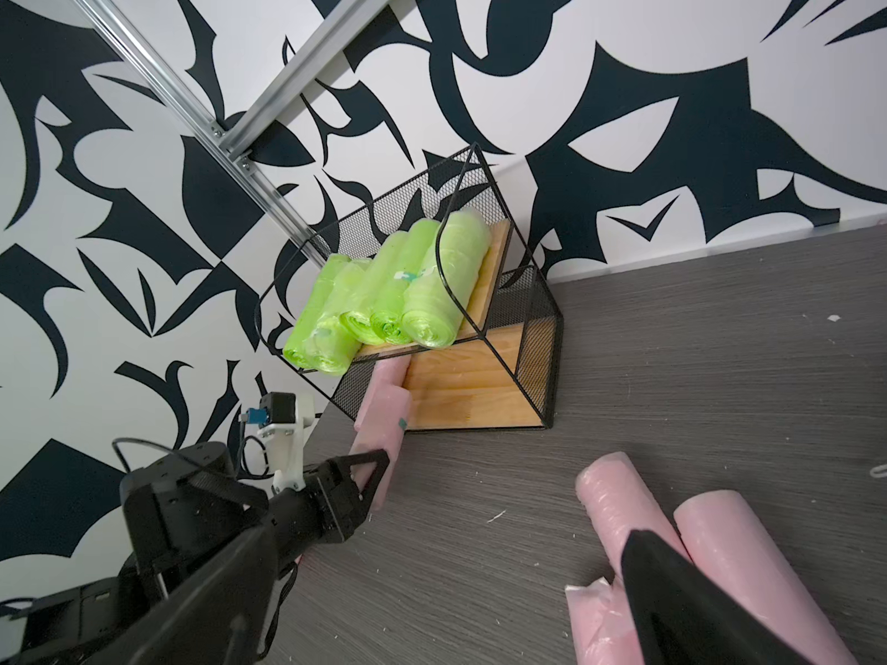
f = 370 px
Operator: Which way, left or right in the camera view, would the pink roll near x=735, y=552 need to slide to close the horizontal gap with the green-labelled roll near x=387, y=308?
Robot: left
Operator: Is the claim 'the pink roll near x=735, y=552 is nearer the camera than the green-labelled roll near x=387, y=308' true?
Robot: yes
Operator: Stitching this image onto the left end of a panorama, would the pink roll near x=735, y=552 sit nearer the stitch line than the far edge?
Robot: yes
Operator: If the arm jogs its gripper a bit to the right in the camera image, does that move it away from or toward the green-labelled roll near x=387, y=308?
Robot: away from
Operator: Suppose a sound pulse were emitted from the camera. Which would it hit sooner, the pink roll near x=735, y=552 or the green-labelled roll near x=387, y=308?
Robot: the pink roll
